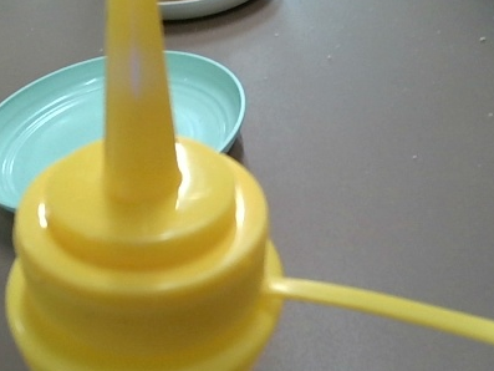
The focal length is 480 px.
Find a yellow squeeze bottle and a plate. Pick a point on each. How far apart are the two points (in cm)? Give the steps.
Yellow squeeze bottle: pixel (142, 316), depth ≈ 6.5 cm
Plate: pixel (51, 117), depth ≈ 38.9 cm
Gap across the image ≈ 15.0 cm
Depth gap = 38.9 - 6.5 = 32.4 cm
Total distance = sqrt(gap across the image^2 + depth gap^2) = sqrt(15.0^2 + 32.4^2) = 35.7 cm
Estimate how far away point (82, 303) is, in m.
0.065
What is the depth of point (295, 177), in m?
0.306
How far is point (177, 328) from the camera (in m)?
0.068
